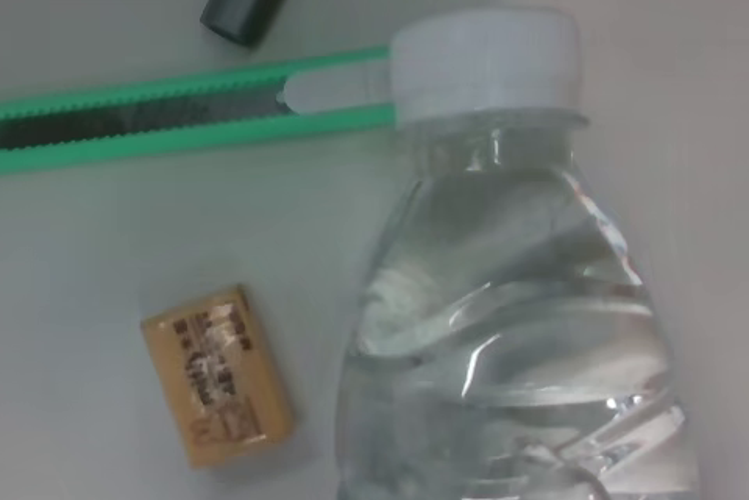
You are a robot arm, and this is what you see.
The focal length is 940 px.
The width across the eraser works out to 2.3 centimetres.
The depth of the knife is 19.9 centimetres.
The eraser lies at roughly 18.8 centimetres from the camera.
